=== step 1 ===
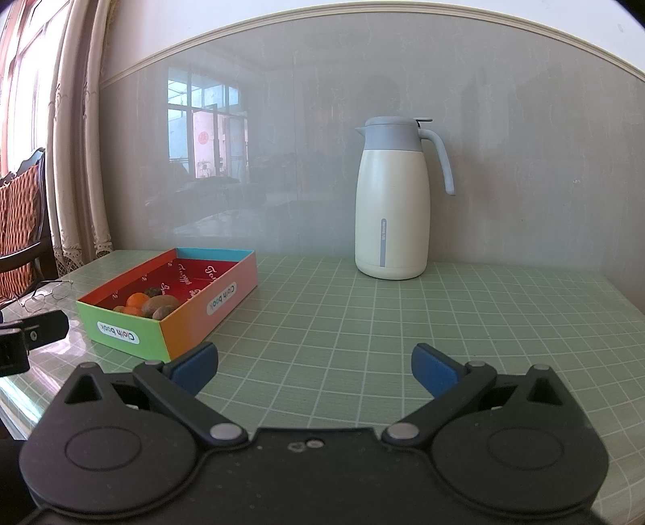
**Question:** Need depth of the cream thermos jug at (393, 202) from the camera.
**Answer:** 440 mm.

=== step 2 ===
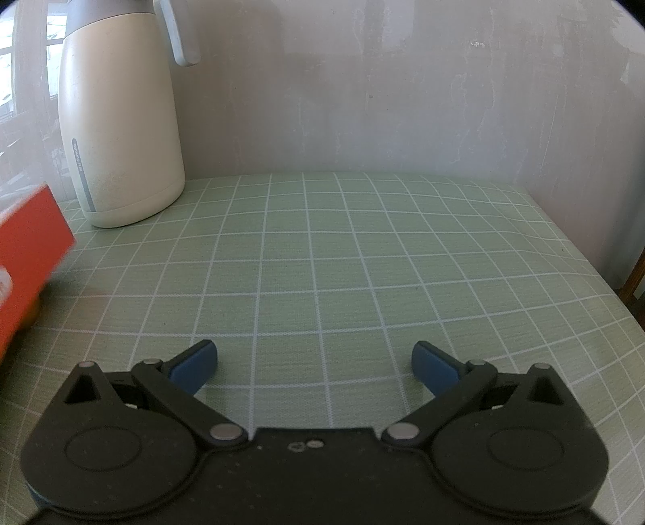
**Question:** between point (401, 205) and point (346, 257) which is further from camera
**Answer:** Point (401, 205).

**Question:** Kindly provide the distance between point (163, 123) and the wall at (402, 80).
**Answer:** 269 mm.

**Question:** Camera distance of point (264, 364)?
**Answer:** 147 mm.

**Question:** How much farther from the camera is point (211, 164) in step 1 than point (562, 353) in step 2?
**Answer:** 490 mm.

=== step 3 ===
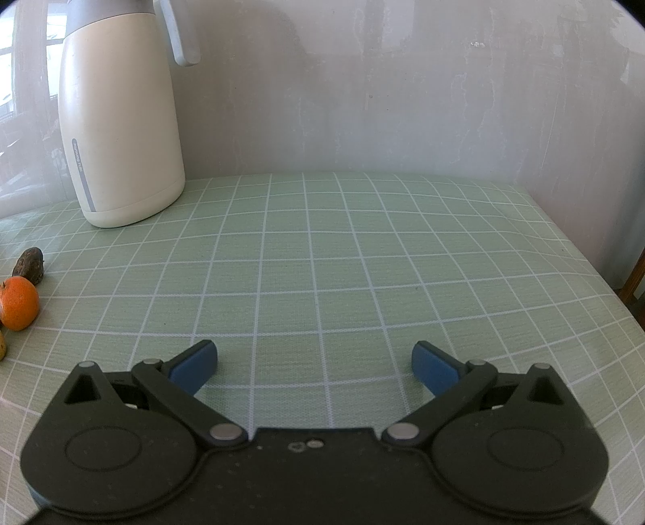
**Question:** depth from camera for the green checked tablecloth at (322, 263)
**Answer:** 212 mm.

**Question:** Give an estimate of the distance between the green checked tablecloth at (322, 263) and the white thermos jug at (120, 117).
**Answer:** 216 mm.

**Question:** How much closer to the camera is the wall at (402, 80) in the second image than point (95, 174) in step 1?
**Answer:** 362 mm.

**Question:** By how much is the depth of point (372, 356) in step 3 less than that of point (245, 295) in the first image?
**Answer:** 288 mm.

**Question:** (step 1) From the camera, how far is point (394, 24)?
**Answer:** 431 mm.

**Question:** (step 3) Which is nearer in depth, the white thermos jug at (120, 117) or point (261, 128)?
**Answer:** The white thermos jug at (120, 117).

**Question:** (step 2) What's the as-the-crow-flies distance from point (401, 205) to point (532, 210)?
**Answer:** 193 mm.

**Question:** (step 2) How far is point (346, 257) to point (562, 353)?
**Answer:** 170 mm.

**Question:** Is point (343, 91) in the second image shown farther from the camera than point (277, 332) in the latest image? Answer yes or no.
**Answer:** Yes.

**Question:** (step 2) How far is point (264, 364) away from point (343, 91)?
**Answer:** 304 mm.

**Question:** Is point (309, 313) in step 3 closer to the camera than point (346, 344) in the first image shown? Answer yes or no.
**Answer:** Yes.

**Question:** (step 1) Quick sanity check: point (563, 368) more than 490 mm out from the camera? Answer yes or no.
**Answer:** No.

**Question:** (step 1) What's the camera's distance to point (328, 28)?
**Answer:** 467 mm.

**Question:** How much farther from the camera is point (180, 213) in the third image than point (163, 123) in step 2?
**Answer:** 40 mm.

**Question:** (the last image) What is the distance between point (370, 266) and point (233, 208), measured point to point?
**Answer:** 144 mm.

